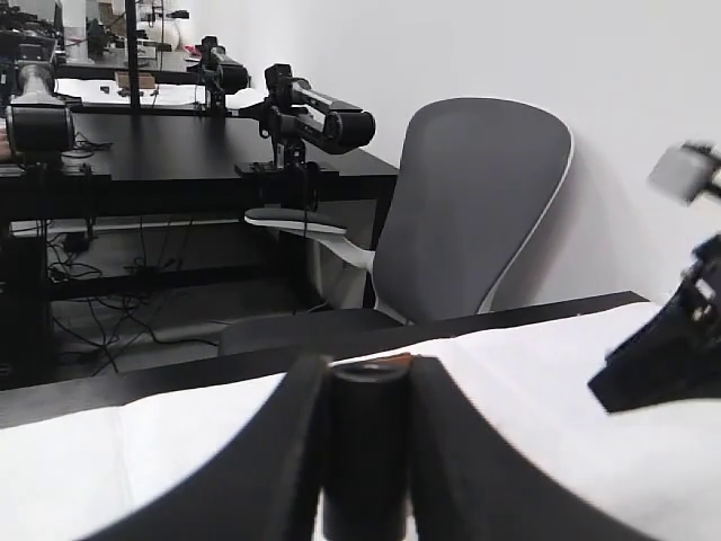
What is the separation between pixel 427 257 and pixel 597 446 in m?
0.67

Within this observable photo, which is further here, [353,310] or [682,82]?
[353,310]

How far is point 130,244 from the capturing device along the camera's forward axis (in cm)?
247.3

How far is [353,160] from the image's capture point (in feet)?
5.24

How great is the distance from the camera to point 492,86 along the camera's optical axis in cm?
117.7

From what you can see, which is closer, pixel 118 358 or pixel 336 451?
pixel 336 451

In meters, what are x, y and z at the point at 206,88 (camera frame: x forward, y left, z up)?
(2.072, 0.574, 0.586)

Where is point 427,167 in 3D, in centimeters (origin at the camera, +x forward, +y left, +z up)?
(122.3, -14.5, 17.4)

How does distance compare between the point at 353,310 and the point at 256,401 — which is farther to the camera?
the point at 353,310

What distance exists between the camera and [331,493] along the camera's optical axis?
0.10 m

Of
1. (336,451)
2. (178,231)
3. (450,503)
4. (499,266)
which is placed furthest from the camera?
(178,231)

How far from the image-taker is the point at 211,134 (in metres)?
1.75

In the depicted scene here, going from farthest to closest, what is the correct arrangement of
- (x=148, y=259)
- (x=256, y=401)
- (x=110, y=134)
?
1. (x=148, y=259)
2. (x=110, y=134)
3. (x=256, y=401)

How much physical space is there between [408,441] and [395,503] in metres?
0.01

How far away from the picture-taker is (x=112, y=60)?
2.70 meters

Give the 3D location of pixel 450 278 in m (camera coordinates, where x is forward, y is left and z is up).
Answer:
(1.105, -0.176, -0.064)

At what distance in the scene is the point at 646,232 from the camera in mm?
894

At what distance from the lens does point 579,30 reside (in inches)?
38.24

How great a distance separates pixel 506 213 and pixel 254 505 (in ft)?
3.23

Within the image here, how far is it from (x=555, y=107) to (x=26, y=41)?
1091mm

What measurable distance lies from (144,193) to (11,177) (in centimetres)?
24.9

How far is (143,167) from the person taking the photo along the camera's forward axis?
1.32 meters

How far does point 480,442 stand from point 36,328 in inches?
65.27
